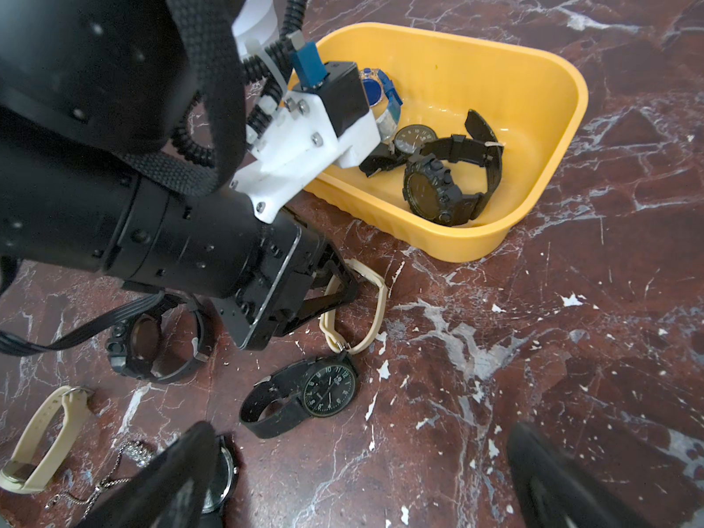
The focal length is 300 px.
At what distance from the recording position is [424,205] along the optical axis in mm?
245

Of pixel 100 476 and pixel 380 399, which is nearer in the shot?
pixel 380 399

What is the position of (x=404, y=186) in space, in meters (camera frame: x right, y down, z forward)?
(0.045, -0.061, 0.252)

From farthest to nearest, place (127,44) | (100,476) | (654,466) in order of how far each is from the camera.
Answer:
(100,476)
(654,466)
(127,44)

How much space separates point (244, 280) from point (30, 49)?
0.105m

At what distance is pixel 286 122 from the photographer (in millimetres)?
159

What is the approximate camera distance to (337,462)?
207mm

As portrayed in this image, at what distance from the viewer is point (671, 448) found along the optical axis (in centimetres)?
16.5

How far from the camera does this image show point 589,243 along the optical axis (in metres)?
0.221

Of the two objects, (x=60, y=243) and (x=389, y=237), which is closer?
(x=60, y=243)

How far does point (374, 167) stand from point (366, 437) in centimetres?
21.5

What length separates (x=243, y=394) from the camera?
0.245 meters

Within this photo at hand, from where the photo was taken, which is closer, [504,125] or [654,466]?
[654,466]

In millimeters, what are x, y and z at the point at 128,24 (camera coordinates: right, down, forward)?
(-57, -57, 77)

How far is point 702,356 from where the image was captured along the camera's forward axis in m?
0.178

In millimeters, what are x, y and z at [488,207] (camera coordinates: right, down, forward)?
(115, -44, 249)

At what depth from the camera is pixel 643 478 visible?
16.4 centimetres

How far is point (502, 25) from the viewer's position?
338 millimetres

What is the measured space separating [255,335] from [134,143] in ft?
0.293

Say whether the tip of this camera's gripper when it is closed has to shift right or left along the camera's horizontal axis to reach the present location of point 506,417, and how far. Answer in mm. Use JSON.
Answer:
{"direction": "right", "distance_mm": 98}

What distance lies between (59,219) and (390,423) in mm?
203

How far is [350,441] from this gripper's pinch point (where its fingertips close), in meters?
0.133

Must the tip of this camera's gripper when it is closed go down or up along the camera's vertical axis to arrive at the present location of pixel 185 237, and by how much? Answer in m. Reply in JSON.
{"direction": "up", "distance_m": 0.062}

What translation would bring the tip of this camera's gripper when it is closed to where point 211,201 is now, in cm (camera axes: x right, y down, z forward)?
(-6.9, -7.9, 4.8)

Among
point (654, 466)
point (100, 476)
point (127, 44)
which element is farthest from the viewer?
point (100, 476)

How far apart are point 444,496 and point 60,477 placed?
0.316 m

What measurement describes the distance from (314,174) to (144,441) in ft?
0.830
